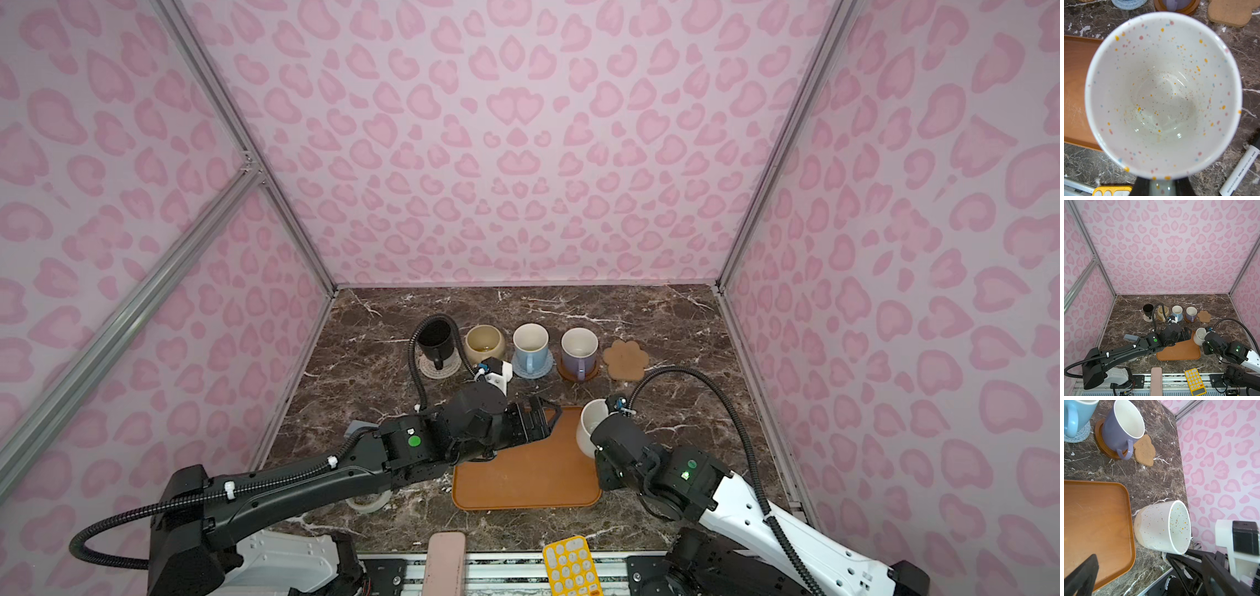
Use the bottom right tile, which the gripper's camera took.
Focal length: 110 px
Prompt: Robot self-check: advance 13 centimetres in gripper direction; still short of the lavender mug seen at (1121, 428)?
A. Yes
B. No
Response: A

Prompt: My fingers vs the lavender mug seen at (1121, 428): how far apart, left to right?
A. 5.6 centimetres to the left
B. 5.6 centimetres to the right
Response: A

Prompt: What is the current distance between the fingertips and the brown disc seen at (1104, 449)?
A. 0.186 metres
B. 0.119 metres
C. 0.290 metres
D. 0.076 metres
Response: C

